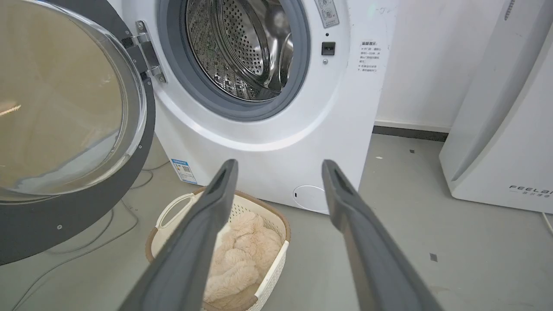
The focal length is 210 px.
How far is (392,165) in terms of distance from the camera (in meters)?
0.817

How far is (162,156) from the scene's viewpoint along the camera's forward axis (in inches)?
39.56

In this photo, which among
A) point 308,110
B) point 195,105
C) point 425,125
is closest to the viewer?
point 308,110

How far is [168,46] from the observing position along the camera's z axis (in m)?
0.481

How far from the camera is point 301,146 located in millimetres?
503

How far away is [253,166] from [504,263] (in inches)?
27.33

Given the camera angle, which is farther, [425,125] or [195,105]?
[425,125]

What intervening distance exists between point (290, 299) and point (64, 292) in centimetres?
61.4

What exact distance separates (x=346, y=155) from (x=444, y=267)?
1.282ft

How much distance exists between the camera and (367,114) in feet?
1.317

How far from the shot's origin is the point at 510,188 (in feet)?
1.859

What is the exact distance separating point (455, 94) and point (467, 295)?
2.166 ft

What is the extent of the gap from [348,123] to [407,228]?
16.19 inches

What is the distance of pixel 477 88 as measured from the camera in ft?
1.887

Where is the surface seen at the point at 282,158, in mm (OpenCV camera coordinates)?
(19, 13, 547)

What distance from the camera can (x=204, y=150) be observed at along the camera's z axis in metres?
0.638

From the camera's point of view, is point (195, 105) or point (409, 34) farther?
point (409, 34)

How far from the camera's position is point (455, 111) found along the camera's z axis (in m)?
0.805

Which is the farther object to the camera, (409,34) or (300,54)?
(409,34)

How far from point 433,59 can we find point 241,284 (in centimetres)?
90.4

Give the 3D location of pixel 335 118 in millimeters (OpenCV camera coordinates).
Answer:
(121, -70, 428)

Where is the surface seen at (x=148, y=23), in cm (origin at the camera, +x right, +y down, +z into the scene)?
(-28.1, -28.7, 46.3)

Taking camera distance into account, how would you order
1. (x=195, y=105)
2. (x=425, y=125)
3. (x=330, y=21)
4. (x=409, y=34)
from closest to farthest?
1. (x=330, y=21)
2. (x=195, y=105)
3. (x=409, y=34)
4. (x=425, y=125)
